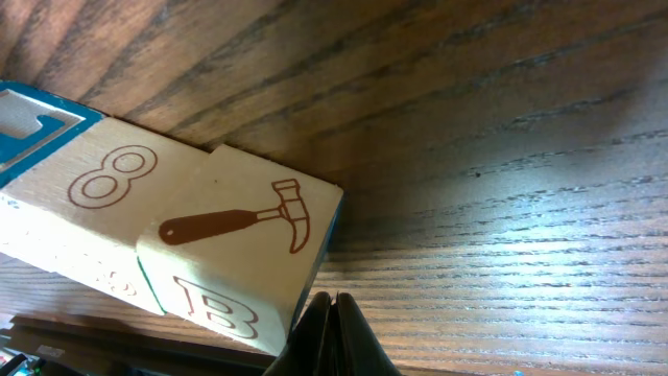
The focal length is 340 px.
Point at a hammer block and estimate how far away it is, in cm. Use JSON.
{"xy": [245, 226], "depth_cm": 6.7}
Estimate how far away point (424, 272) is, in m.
0.088
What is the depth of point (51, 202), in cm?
6.7
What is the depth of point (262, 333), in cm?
6.7
